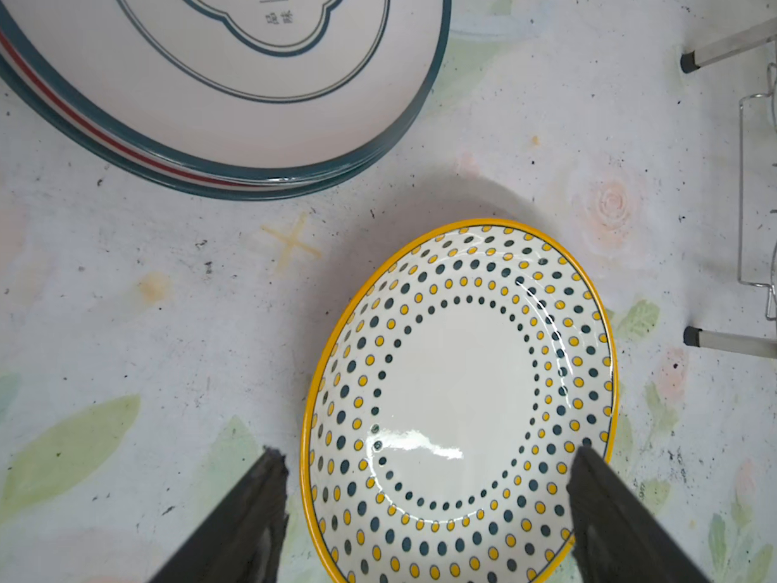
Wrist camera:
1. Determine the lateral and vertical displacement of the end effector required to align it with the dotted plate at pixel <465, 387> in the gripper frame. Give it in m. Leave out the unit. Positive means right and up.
+0.024, -0.112
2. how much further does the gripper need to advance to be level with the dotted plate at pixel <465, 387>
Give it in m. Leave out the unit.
0.136
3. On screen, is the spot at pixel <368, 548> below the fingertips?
yes
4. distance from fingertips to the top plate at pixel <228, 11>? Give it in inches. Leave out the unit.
7.1
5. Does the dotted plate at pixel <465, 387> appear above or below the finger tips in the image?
above
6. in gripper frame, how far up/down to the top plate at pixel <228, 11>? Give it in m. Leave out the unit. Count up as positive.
+0.085
